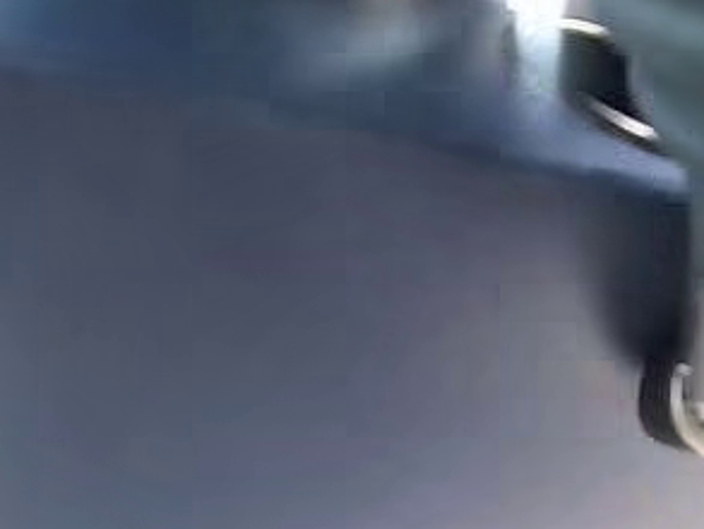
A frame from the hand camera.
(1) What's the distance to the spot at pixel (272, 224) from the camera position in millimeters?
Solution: 78 mm
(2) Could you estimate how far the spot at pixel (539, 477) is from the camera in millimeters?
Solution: 115 mm
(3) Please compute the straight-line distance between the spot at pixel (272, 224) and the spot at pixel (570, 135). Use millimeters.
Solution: 33 mm
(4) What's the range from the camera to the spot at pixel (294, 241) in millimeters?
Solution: 80 mm
